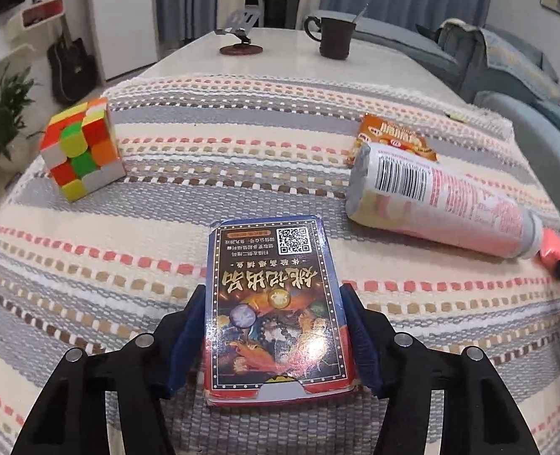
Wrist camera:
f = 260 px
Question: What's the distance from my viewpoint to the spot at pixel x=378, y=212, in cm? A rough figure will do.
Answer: 13 cm

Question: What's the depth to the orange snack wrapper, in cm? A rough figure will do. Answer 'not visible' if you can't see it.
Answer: 23 cm

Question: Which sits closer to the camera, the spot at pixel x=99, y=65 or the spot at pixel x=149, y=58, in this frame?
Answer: The spot at pixel x=99, y=65

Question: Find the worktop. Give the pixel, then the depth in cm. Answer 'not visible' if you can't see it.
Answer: x=117, y=267, 13 cm

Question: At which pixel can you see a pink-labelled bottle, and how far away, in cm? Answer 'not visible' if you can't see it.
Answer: x=439, y=200, 12 cm

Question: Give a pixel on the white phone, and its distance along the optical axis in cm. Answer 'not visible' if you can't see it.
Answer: not visible

